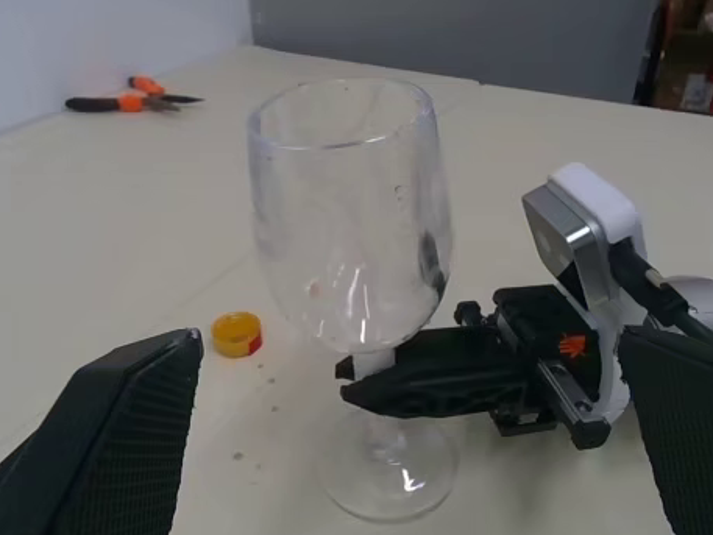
Q1. distance from camera to pixel (x=264, y=479)? Answer in cm.
A1. About 28.8 cm.

Q2. Need to know the nearer one: pixel (x=512, y=476) or the small yellow cap seen at (x=236, y=336).
A2. Pixel (x=512, y=476).

Q3. How distant is the small yellow cap seen at (x=236, y=336) from pixel (x=512, y=476)? Answer in cm.
A3. About 17.2 cm.

Q4. Let me check the distance from pixel (x=241, y=14) to pixel (x=482, y=337). Answer in cm.
A4. About 77.4 cm.

Q5. Can you tell me which is farther away, pixel (x=439, y=370) or pixel (x=339, y=155)?
A5. Pixel (x=439, y=370).

Q6. In this picture, how far from the camera is pixel (x=170, y=417)? Answer in cm.
A6. About 8.6 cm.

